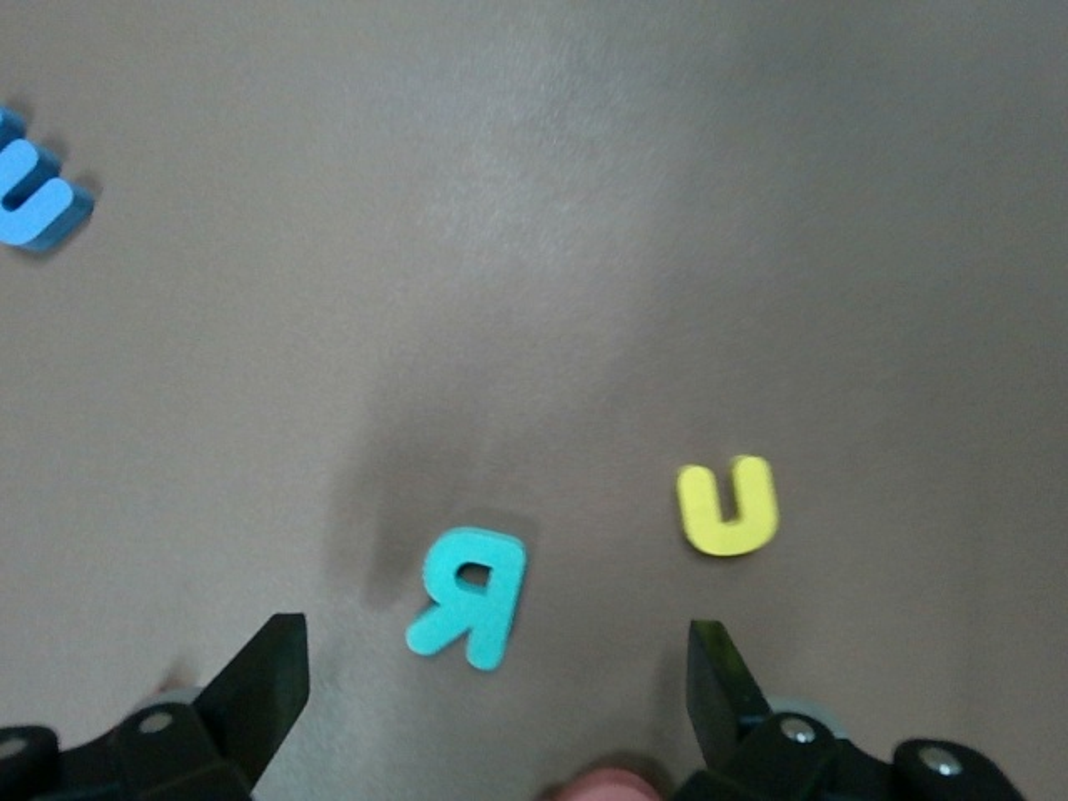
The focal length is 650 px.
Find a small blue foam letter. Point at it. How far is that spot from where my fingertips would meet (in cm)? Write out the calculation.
Where the fingertips would meet: pixel (498, 652), depth ≈ 16.4 cm
Small blue foam letter: pixel (479, 609), depth ≈ 16.6 cm
Ahead = object depth - fingertip depth = 16.6 - 16.4 = 0.2 cm
Right of the fingertips ≈ -0.5 cm
Down from the fingertips ≈ -1.0 cm
Distance = sqrt(ahead^2 + right^2 + down^2) = sqrt(0.2^2 + (-0.5)^2 + (-1.0)^2) = 1.1 cm
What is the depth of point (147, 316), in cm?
17.4
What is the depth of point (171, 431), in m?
0.174
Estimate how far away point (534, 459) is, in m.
0.173
